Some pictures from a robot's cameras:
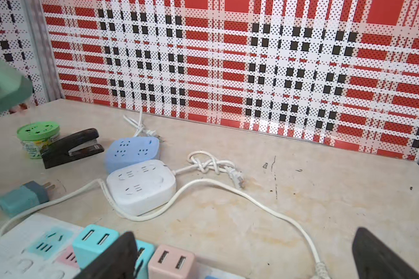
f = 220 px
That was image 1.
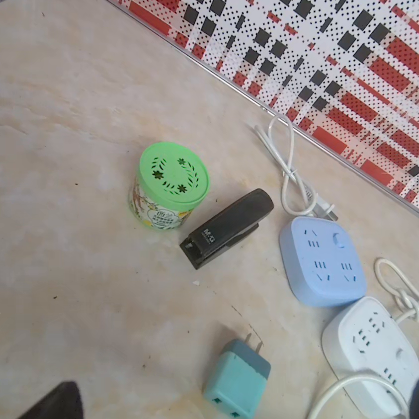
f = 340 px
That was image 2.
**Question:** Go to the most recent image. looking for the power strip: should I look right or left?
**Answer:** Right.

